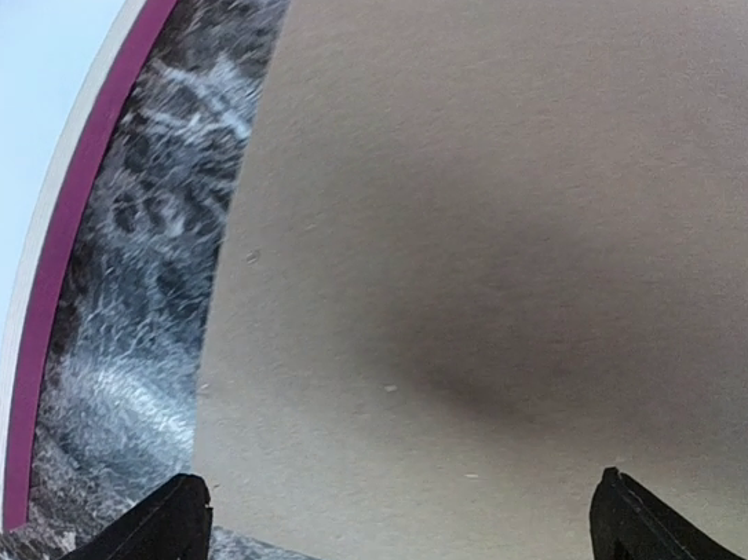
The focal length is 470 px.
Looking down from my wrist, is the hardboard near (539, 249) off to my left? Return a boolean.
false
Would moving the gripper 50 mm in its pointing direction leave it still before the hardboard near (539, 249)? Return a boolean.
true
